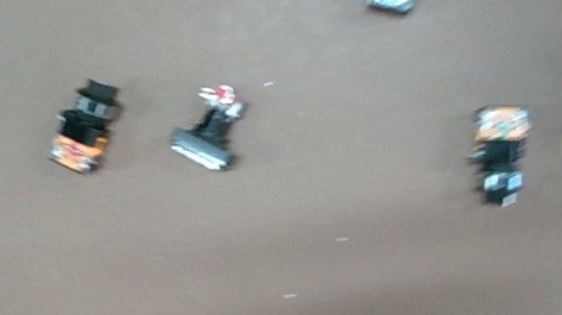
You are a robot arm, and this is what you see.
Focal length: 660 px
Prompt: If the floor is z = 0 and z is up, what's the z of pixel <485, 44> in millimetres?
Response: 0

